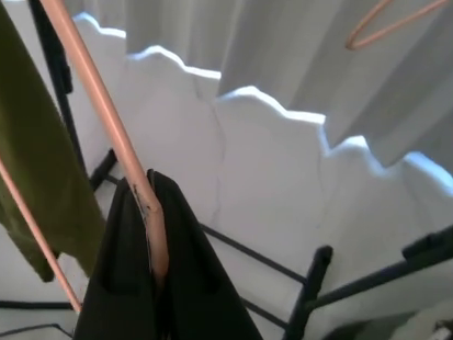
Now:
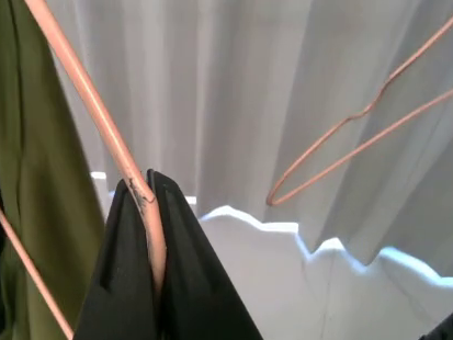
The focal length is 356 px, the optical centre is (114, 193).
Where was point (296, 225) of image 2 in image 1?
[323, 117]
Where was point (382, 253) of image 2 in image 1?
[407, 158]
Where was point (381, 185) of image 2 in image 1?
[438, 80]
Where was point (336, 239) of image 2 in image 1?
[361, 138]
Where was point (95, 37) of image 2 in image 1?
out of view
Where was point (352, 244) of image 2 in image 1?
[377, 144]
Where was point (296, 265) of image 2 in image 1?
[312, 159]
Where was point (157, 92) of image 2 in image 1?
out of view
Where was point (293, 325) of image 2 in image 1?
[292, 214]
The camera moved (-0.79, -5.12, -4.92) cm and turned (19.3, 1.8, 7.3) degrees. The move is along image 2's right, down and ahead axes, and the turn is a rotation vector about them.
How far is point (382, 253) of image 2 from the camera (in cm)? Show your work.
Same point in image 1: (407, 158)
Lens distortion: too large to triangulate
Depth by eye ≈ 123.0 cm
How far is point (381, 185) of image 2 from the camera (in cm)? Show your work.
Same point in image 1: (438, 80)
Lens distortion: too large to triangulate
Depth by eye ≈ 105.2 cm
